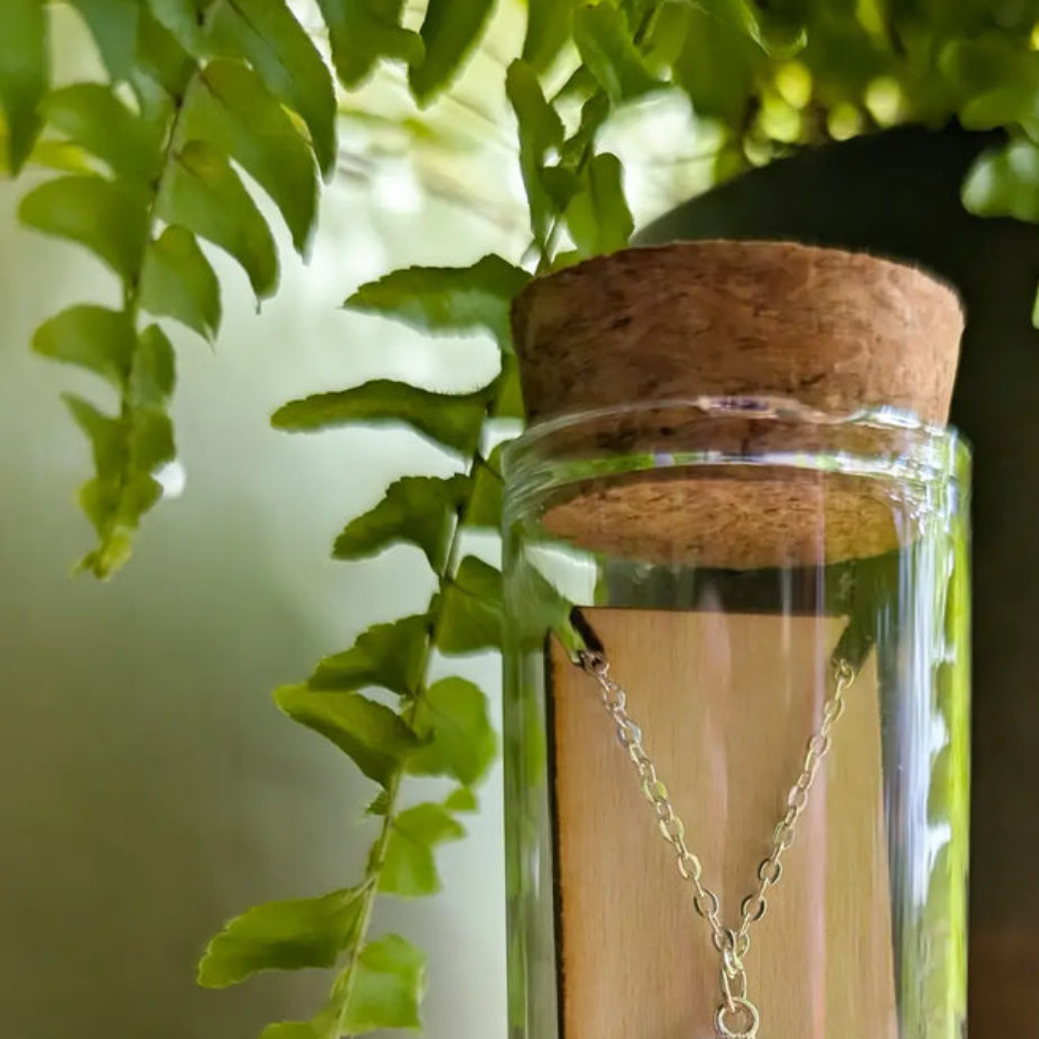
Prompt: Is the cork stopper more than 80 mm wide, edge to edge? Return a boolean.
Response: False

Prompt: distance camera the silver chain
Use mm. A rough figure will do.
Response: 195

Prompt: Between the cork stopper at (737, 395) and the silver chain at (689, 862), what's the distance in mm? A rough figure will do.
Response: 44

Prompt: what is distance of the cork stopper to the camera
Use mm. A rough figure will do.
Response: 181

